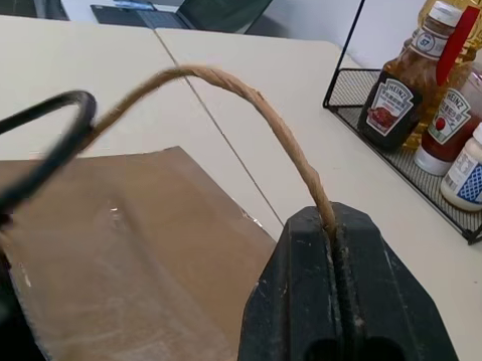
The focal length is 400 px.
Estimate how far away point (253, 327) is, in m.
0.06
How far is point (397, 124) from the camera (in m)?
0.51
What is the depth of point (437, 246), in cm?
41.4
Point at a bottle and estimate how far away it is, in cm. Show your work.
Position in the image: (406, 83)
Edge pixels: (371, 139), (456, 9)
Size in pixels = √((456 - 371)² + (139 - 9)²) = 155 px
True size ≈ 18.4 cm
Distance from the camera = focal length · true size / size in pixels = 400 · 18.4 / 155 = 47.5 cm
